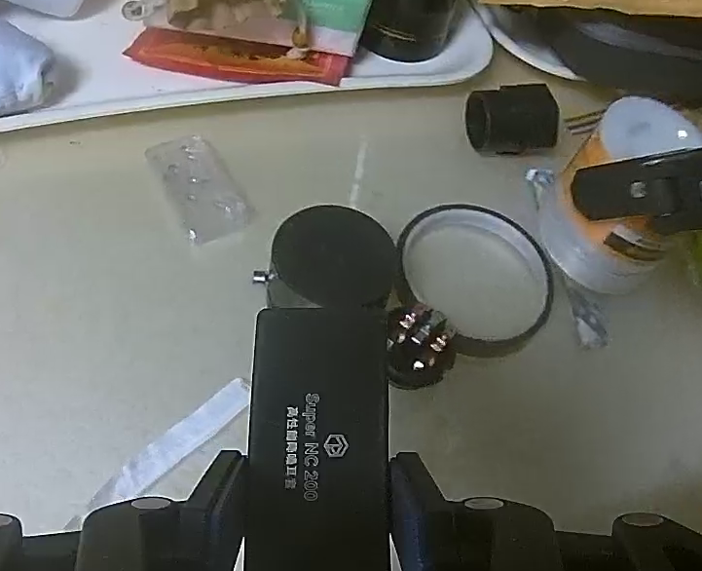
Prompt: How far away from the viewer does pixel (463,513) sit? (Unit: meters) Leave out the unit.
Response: 0.111

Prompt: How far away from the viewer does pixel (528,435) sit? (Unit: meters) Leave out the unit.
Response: 0.332

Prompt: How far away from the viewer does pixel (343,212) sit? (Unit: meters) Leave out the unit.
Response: 0.336

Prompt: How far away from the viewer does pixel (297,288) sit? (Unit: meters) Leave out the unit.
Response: 0.307

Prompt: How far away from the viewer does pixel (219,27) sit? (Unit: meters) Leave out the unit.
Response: 0.388

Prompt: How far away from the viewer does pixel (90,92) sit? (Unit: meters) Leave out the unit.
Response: 0.409

